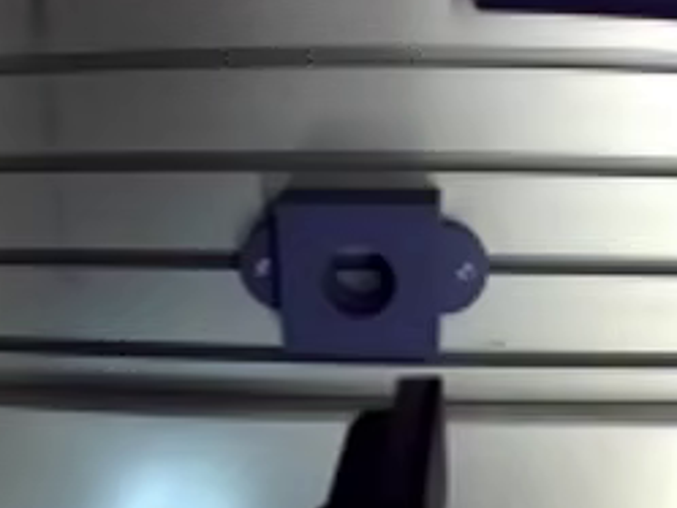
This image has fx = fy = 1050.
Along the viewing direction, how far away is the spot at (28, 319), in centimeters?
54.3 centimeters
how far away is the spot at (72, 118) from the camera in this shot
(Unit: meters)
0.501 meters
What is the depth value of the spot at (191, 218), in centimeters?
51.0 centimeters
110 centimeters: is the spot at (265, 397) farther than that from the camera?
nope
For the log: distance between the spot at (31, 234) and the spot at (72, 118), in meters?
0.067 meters
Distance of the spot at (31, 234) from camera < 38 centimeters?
nope
